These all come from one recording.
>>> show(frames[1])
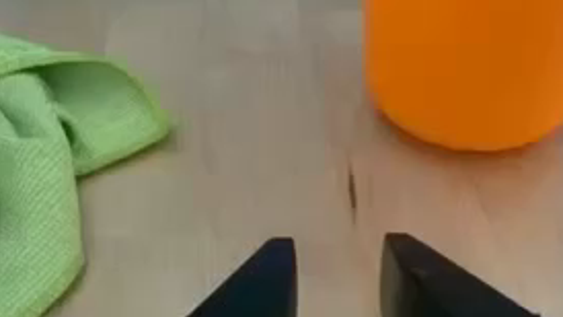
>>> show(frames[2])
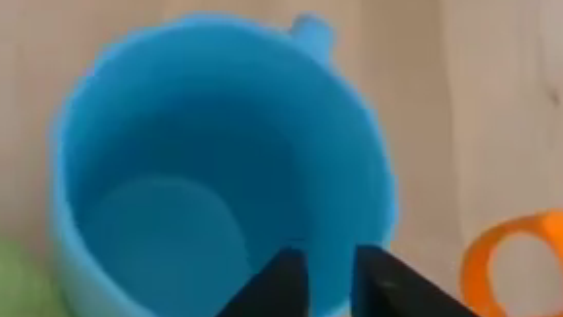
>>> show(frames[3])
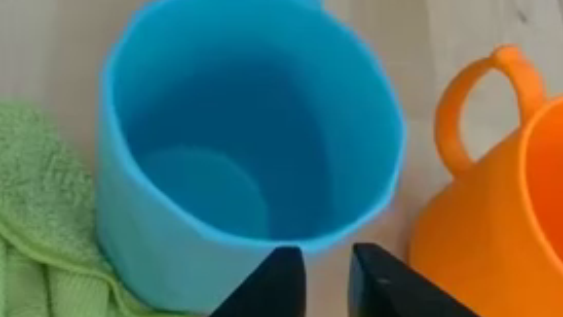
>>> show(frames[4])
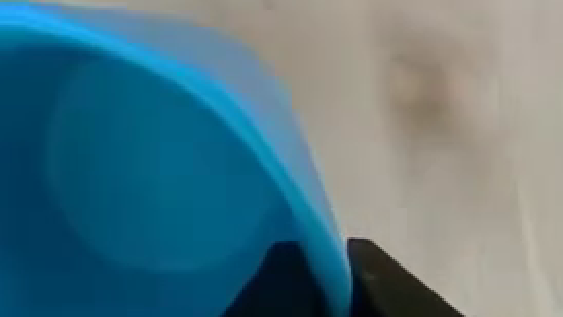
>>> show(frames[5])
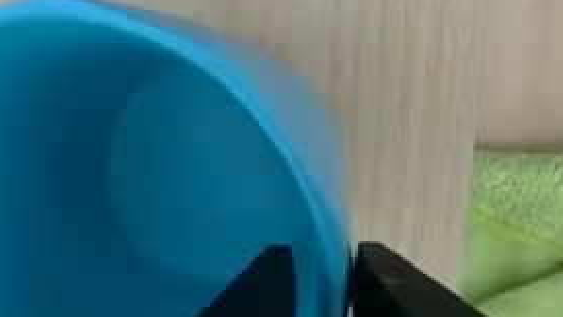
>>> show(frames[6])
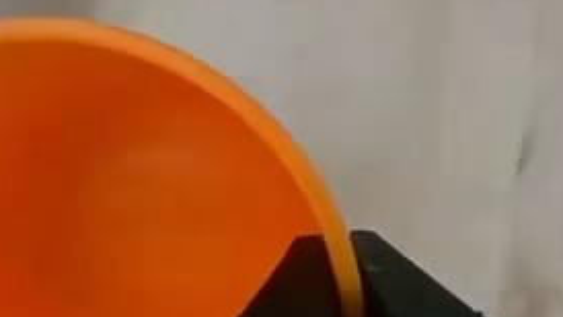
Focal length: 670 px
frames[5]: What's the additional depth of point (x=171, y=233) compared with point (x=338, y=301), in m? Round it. approx. 0.07 m
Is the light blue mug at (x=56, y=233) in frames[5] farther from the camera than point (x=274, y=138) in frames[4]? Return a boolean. true
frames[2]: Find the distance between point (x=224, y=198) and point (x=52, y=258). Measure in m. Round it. approx. 0.07 m
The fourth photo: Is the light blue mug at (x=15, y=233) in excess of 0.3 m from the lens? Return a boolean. false
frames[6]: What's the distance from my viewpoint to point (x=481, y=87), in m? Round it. approx. 0.34 m
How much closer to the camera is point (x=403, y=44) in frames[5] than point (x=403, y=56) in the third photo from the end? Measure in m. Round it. 0.06 m
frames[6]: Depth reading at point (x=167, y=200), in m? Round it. approx. 0.14 m
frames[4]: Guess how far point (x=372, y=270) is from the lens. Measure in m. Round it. approx. 0.09 m
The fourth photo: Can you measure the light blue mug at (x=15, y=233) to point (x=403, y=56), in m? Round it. approx. 0.15 m
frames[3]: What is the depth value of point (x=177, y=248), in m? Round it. approx. 0.18 m
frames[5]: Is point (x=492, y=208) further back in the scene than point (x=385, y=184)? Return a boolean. true
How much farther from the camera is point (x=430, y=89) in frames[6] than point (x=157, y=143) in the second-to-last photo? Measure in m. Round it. 0.18 m
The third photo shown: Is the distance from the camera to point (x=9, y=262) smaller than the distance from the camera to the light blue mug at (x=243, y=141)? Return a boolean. true
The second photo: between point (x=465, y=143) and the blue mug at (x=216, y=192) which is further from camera point (x=465, y=143)
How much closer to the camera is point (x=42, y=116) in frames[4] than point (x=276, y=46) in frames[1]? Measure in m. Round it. 0.16 m
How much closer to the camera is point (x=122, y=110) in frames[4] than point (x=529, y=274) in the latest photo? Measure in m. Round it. 0.19 m
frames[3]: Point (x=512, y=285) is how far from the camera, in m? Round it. approx. 0.23 m
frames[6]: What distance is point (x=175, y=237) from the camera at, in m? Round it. approx. 0.15 m
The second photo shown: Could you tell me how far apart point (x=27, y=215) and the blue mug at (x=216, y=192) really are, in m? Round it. approx. 0.07 m
